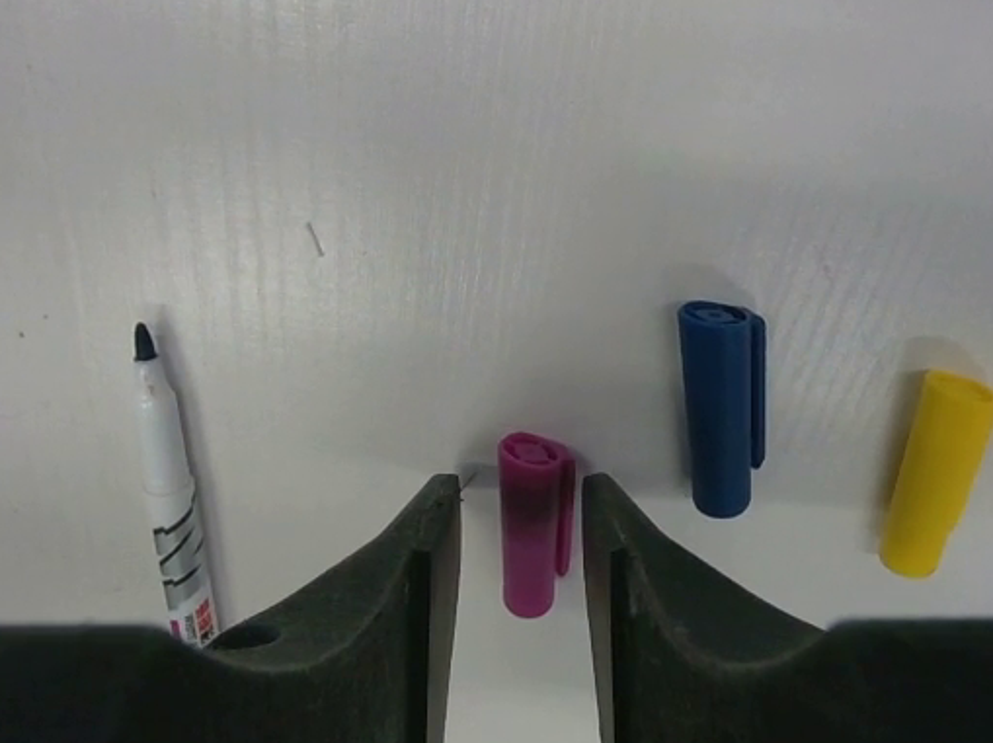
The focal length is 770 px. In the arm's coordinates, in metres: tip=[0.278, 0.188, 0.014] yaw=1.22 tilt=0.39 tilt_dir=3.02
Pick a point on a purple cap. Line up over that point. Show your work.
Purple cap: at (537, 465)
Spot straight below the gripper: (519, 489)
Error right in the image ≈ 0.004 m
Error up in the image ≈ 0.008 m
Image right, in the arm's axes = (cos(yaw), sin(yaw)) = (cos(1.22), sin(1.22)) = (0.344, 0.939)
Image up, in the arm's axes = (-sin(yaw), cos(yaw)) = (-0.939, 0.344)
Move = error right * image right + error up * image up = 0.004 * (0.344, 0.939) + 0.008 * (-0.939, 0.344) = (-0.006, 0.007) m
Goal = tip + move = (0.278, 0.188) + (-0.006, 0.007) = (0.272, 0.195) m
Distance to move = sqrt((-0.006)^2 + 0.007^2) = 0.009 m
Already lined up (within 0.02 m)? 0.009 < 0.02, so yes
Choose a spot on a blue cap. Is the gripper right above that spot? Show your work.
Blue cap: at (718, 334)
Spot straight below the gripper: (519, 489)
Error right in the image ≈ 0.032 m
Error up in the image ≈ 0.036 m
Image right, in the arm's axes = (cos(yaw), sin(yaw)) = (cos(1.22), sin(1.22)) = (0.344, 0.939)
Image up, in the arm's axes = (-sin(yaw), cos(yaw)) = (-0.939, 0.344)
Move = error right * image right + error up * image up = 0.032 * (0.344, 0.939) + 0.036 * (-0.939, 0.344) = (-0.023, 0.042) m
Goal = tip + move = (0.278, 0.188) + (-0.023, 0.042) = (0.255, 0.230) m
Distance to move = sqrt((-0.023)^2 + 0.042^2) = 0.048 m
Lined up (within 0.02 m)? 0.048 >= 0.02, so no
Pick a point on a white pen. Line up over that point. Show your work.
White pen: at (164, 455)
Spot straight below the gripper: (519, 489)
Error right in the image ≈ -0.070 m
Error up in the image ≈ 0.005 m
Image right, in the arm's axes = (cos(yaw), sin(yaw)) = (cos(1.22), sin(1.22)) = (0.344, 0.939)
Image up, in the arm's axes = (-sin(yaw), cos(yaw)) = (-0.939, 0.344)
Move = error right * image right + error up * image up = -0.070 * (0.344, 0.939) + 0.005 * (-0.939, 0.344) = (-0.029, -0.064) m
Goal = tip + move = (0.278, 0.188) + (-0.029, -0.064) = (0.249, 0.124) m
Distance to move = sqrt((-0.029)^2 + (-0.064)^2) = 0.070 m
Already lined up (within 0.02 m)? 0.070 >= 0.02, so no
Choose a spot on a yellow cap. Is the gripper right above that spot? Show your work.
Yellow cap: at (956, 412)
Spot straight below the gripper: (519, 489)
Error right in the image ≈ 0.075 m
Error up in the image ≈ 0.023 m
Image right, in the arm's axes = (cos(yaw), sin(yaw)) = (cos(1.22), sin(1.22)) = (0.344, 0.939)
Image up, in the arm's axes = (-sin(yaw), cos(yaw)) = (-0.939, 0.344)
Move = error right * image right + error up * image up = 0.075 * (0.344, 0.939) + 0.023 * (-0.939, 0.344) = (0.004, 0.078) m
Goal = tip + move = (0.278, 0.188) + (0.004, 0.078) = (0.282, 0.266) m
Distance to move = sqrt(0.004^2 + 0.078^2) = 0.078 m
Lined up (within 0.02 m)? 0.078 >= 0.02, so no
